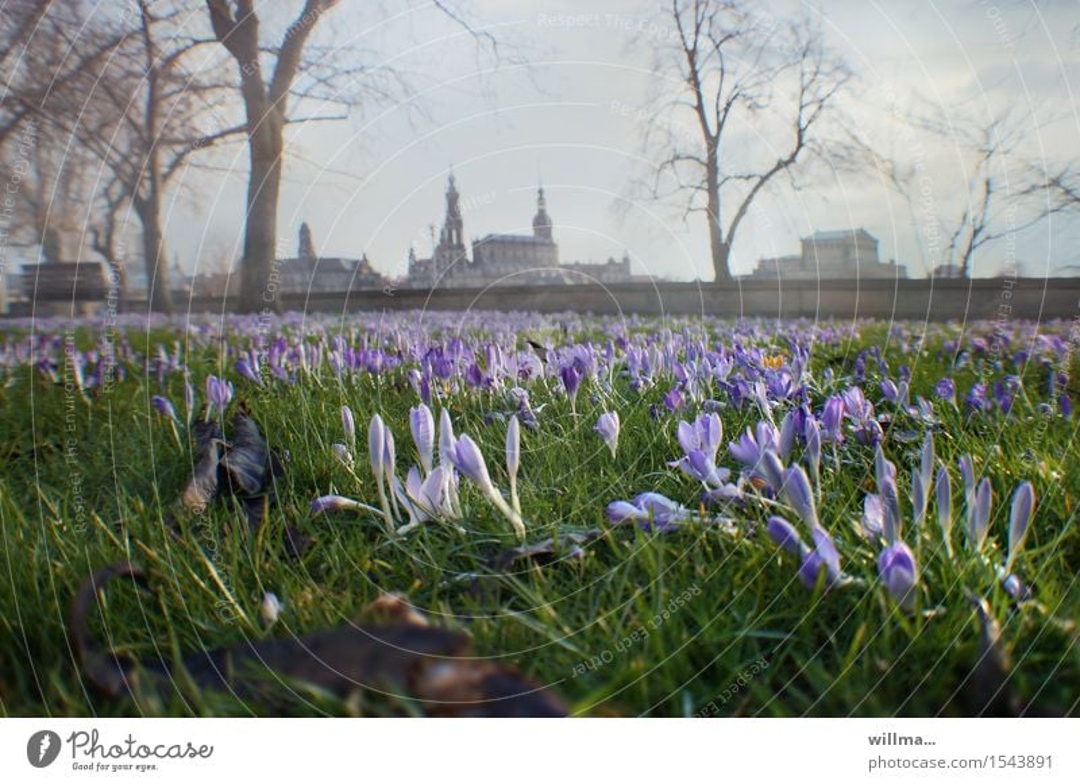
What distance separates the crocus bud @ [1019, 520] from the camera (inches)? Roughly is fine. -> 20in.
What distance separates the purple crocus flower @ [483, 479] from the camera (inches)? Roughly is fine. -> 23in.
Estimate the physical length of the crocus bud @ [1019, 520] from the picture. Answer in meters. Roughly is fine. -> 0.06m.
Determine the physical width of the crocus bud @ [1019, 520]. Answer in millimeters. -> 13mm.
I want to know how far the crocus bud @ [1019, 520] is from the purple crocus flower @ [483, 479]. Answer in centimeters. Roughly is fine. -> 36cm.
